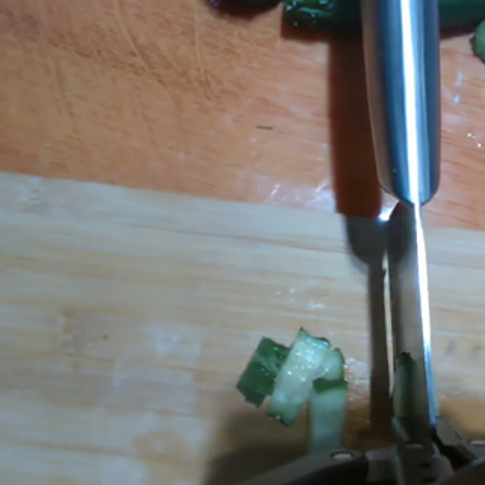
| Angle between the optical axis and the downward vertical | 9° |
